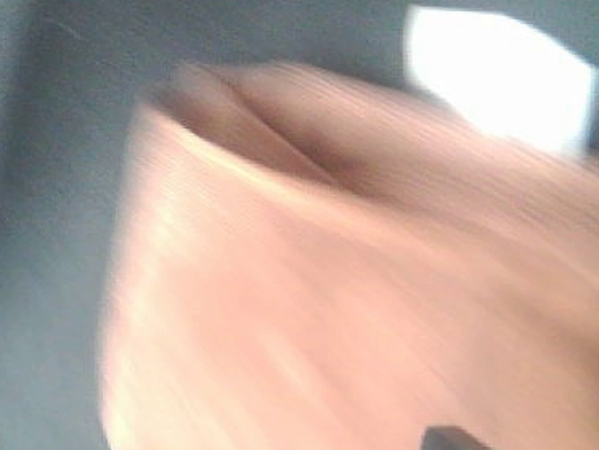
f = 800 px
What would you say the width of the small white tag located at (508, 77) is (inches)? 1.1 in.
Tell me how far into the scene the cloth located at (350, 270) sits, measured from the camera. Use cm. 22.7 cm.
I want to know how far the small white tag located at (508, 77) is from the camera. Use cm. 19.9 cm.
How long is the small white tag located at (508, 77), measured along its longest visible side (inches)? 2.1 in.
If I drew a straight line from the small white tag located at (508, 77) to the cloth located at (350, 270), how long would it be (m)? 0.064 m.
